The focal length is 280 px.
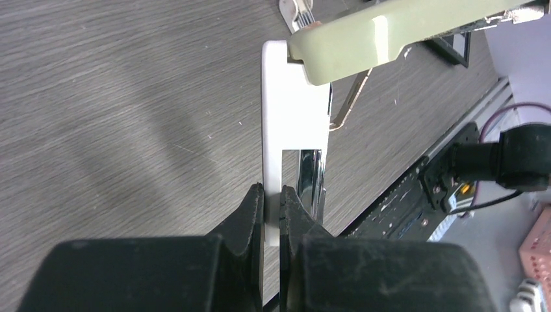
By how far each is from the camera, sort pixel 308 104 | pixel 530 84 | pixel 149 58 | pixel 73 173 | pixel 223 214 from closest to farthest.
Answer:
pixel 308 104 < pixel 73 173 < pixel 149 58 < pixel 223 214 < pixel 530 84

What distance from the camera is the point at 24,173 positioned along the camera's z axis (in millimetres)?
192

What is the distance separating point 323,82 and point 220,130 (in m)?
0.179

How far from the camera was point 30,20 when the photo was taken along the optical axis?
19.7 cm

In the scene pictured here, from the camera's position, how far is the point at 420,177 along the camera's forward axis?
1.392 feet

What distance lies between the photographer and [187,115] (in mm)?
252

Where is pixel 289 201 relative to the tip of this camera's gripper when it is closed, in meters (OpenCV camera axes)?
(0.008, 0.000, -0.036)

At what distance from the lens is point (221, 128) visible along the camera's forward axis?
26.8cm

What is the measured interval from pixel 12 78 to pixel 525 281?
882 millimetres

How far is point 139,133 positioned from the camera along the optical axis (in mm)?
231

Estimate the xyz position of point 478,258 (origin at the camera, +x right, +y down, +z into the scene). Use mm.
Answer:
(373, 185, 510)

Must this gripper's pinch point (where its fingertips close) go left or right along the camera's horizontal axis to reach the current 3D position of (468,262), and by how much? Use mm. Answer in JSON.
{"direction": "right", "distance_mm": 25}

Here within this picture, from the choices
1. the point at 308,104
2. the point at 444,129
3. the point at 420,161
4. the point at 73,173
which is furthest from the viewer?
the point at 444,129

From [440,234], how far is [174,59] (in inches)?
18.10

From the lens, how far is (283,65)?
0.104m

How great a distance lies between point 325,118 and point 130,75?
18.9 cm

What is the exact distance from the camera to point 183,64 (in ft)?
0.827

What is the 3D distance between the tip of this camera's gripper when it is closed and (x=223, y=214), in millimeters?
130

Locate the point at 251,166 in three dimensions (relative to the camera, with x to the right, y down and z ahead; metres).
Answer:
(-0.024, 0.008, 0.282)

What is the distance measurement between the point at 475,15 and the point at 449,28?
0.010m

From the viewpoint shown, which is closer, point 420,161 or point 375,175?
point 375,175

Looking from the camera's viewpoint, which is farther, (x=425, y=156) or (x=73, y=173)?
(x=425, y=156)

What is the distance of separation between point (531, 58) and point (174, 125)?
71.3 centimetres

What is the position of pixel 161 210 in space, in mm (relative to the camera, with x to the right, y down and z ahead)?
(-96, 45, 237)

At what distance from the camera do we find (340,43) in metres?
0.097

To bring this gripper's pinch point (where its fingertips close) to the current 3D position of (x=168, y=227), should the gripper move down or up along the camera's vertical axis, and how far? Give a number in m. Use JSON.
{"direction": "down", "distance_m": 0.041}

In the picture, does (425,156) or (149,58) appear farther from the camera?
(425,156)
